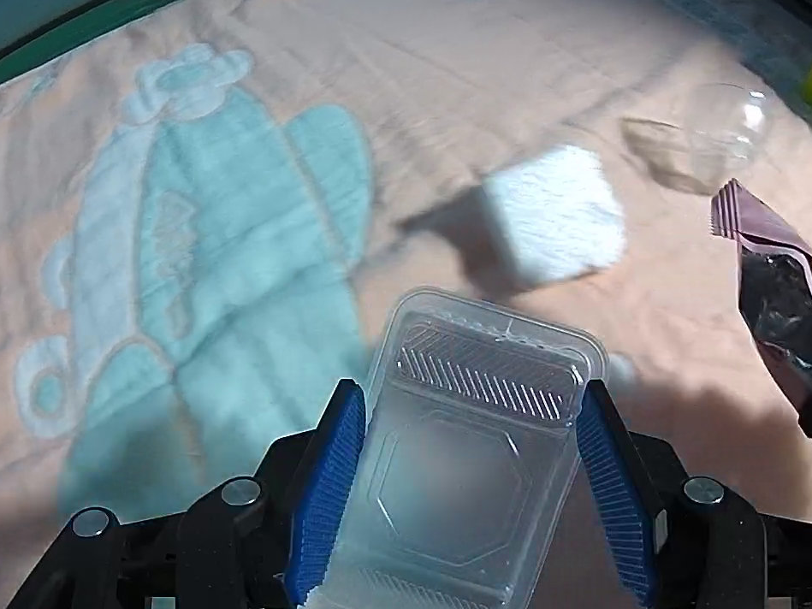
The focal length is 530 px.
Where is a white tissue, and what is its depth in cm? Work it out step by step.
Position in the image: (555, 216)
Edges: (533, 160), (579, 274)
Span in pixels = √((579 - 533)² + (274 - 160)²) = 123 px
Actual span ≈ 6.0 cm
Distance from the camera = focal length × actual span / span in pixels = 530 × 6.0 / 123 = 25.9 cm
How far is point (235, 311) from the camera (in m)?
0.230
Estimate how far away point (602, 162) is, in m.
0.316
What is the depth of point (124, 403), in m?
0.196
